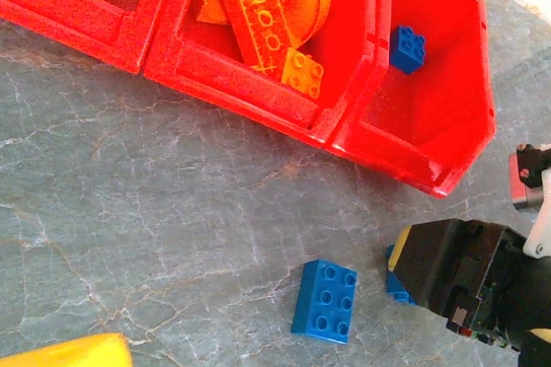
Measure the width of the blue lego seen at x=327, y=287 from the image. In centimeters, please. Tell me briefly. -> My estimate is 3.6 cm.
